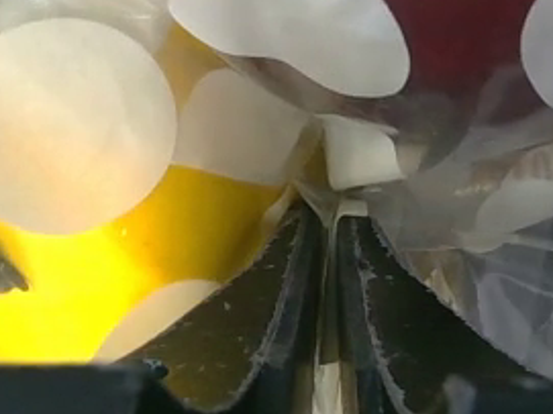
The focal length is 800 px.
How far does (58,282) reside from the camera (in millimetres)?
142

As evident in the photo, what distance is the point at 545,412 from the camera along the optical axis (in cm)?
3.3

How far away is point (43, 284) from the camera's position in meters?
0.142

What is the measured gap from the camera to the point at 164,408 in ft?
0.130

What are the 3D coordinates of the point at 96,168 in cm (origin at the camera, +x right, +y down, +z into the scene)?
(-3.0, -0.7, 13.7)

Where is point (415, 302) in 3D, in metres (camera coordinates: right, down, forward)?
(0.017, 0.011, 0.097)

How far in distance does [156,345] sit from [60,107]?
0.206 ft

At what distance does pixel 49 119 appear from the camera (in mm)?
136

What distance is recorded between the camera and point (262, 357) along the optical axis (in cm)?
8.3

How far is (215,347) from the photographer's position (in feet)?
0.281

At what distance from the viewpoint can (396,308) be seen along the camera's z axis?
0.096 metres

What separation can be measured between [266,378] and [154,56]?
7.9cm

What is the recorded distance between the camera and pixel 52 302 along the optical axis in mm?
143

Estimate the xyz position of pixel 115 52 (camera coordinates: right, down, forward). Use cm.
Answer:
(-2.7, -2.7, 13.8)
